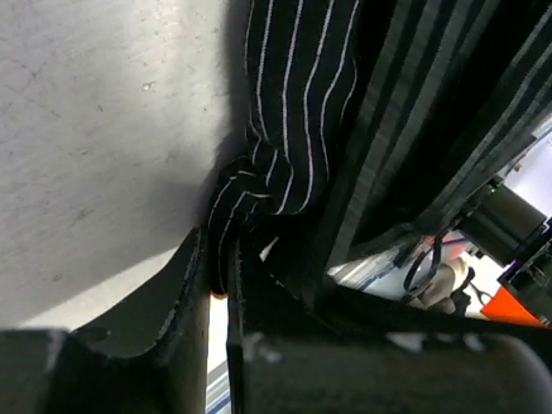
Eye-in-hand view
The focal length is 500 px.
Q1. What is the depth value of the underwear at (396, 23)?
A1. About 9.6 cm from the camera.

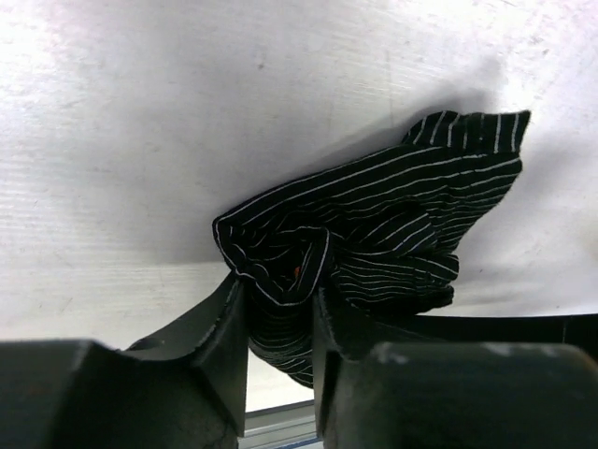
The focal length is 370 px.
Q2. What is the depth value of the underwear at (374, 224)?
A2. About 15.0 cm from the camera.

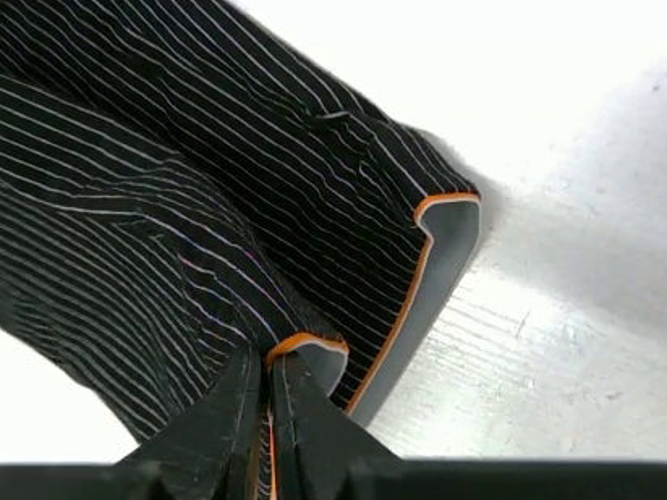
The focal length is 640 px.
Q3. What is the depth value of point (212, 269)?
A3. About 17.0 cm from the camera.

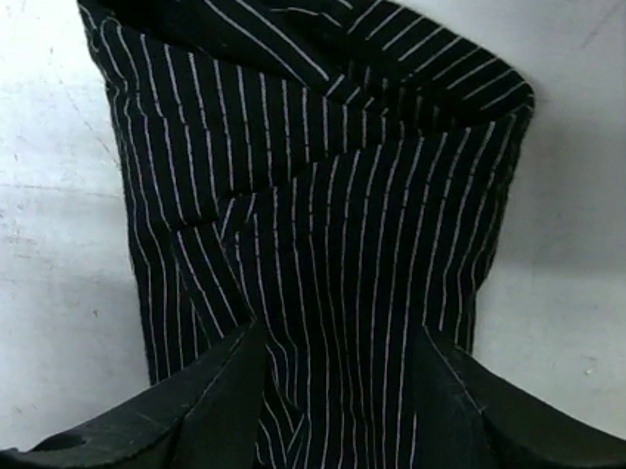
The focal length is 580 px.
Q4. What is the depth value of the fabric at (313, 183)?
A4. About 16.1 cm from the camera.

